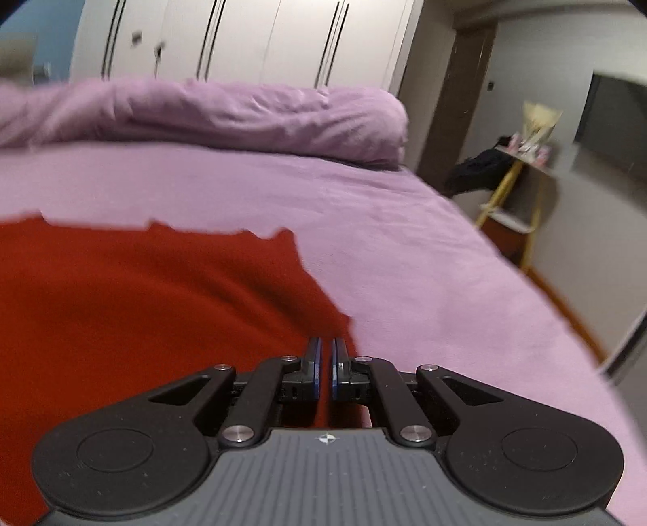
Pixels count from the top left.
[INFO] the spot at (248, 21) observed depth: 1342 millimetres
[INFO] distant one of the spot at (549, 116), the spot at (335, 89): the spot at (549, 116)
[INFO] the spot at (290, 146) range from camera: 624 millimetres
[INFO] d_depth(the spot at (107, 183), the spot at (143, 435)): 284 millimetres
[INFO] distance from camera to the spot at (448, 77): 2838 millimetres
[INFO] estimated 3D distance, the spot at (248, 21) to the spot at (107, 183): 1778 millimetres
